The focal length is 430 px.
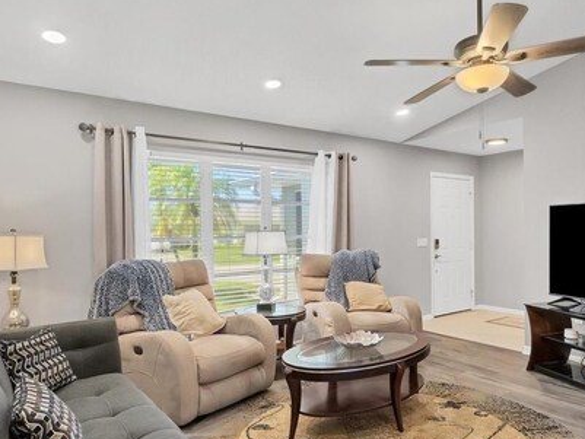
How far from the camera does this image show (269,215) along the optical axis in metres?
4.81

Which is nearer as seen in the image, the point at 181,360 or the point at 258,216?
the point at 181,360

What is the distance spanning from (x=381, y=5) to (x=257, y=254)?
231 cm

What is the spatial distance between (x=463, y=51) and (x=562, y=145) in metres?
2.26

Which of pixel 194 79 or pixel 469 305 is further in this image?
pixel 469 305

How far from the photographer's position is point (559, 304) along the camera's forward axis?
12.0 ft

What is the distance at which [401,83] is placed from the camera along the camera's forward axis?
4137 mm

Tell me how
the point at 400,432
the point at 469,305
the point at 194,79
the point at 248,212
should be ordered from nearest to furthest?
the point at 400,432 < the point at 194,79 < the point at 248,212 < the point at 469,305

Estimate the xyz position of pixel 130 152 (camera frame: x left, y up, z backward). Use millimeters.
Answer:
(1428, 590, -3891)

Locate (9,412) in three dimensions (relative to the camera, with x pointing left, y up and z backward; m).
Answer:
(0.96, -0.66, -1.49)

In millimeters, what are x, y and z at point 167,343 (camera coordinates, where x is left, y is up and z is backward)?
(795, -796, -2750)

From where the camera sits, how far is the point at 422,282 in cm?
588

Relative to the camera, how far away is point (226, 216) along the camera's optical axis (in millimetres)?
4512

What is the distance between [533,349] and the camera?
3.64 meters

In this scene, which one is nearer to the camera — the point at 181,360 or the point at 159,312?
the point at 181,360

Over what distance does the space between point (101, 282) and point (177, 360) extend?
0.93m

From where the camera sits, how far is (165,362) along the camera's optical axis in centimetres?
273

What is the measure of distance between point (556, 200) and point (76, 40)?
4.24 m

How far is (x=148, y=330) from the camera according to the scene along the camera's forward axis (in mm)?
3119

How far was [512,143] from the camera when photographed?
5639mm

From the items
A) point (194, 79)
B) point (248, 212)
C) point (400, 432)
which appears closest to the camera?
point (400, 432)

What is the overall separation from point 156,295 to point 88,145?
1488mm

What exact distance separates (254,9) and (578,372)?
3.76m
